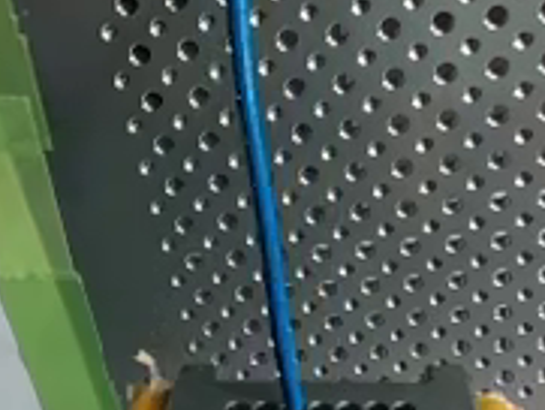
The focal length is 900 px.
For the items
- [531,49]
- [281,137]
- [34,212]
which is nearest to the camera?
[531,49]

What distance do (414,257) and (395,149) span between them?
5.5 centimetres

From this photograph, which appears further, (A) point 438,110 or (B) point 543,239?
(B) point 543,239

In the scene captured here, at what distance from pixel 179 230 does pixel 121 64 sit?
0.080m

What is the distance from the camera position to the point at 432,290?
0.414 meters

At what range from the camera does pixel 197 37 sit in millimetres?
366

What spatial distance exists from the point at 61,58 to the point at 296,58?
96 mm

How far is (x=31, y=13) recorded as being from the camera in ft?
1.213

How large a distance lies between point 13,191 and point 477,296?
0.216 metres

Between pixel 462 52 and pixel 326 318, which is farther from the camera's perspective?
pixel 326 318

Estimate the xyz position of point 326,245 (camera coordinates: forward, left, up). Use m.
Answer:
(0.409, -0.025, -0.018)

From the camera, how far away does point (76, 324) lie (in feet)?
1.476

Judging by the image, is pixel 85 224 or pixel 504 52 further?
pixel 85 224

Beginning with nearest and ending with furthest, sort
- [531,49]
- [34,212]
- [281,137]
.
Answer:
[531,49] < [281,137] < [34,212]

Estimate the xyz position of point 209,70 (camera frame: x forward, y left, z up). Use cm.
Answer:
(37.3, 2.5, 5.4)

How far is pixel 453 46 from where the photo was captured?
355 mm

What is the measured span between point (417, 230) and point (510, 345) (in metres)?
0.080

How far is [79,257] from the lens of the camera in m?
0.429

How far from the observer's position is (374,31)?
1.168 ft

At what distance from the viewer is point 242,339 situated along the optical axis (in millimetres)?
442

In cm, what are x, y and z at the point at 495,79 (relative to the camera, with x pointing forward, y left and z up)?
(36.0, -8.8, 4.9)

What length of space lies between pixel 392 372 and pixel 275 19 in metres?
0.185

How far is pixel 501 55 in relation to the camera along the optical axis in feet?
1.164
